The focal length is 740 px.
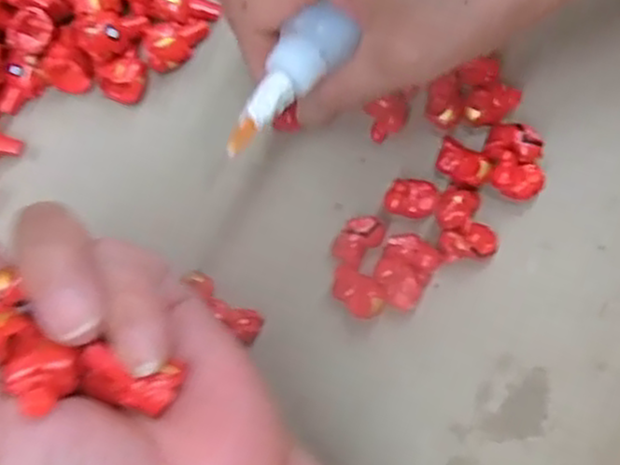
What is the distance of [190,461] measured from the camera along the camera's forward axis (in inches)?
7.34

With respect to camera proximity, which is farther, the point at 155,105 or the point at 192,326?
the point at 155,105

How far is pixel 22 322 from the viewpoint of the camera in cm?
19.2

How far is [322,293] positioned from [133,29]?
4.89 inches

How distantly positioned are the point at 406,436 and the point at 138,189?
0.449 ft

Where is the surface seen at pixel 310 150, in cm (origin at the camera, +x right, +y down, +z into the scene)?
(0.0, -3.1, 28.2)

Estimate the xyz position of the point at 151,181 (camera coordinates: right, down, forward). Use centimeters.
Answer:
(-6.1, -2.0, 28.8)

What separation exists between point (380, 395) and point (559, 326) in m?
0.07

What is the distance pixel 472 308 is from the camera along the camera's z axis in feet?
0.87

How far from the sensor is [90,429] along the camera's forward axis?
183mm

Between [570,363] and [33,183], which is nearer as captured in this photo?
[570,363]

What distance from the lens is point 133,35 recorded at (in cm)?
28.6

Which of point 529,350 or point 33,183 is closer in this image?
point 529,350

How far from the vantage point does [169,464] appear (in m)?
0.18

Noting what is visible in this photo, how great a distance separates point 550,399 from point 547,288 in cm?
4.0

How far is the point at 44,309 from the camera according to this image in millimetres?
189

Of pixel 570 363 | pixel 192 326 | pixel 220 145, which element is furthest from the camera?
pixel 220 145

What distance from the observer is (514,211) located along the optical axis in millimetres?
270

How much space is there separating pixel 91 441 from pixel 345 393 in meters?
0.11

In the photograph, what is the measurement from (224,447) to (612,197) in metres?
0.17

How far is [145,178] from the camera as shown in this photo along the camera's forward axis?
289 mm

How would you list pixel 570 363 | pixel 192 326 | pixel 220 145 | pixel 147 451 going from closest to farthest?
pixel 147 451, pixel 192 326, pixel 570 363, pixel 220 145

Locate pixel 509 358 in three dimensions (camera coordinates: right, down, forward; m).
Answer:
(0.071, 0.045, 0.261)
